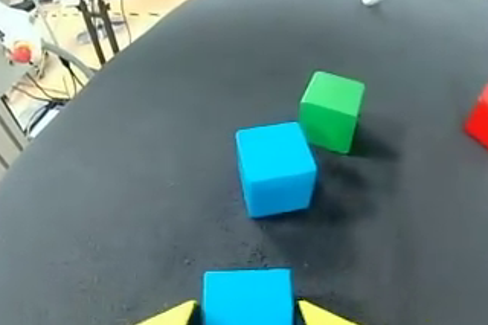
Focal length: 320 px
The blue cube located at (276, 165) less wide than 0.064m? (yes/no)
yes
What does the green cube located at (331, 101) measure across? Tell me briefly.
It measures about 0.029m.
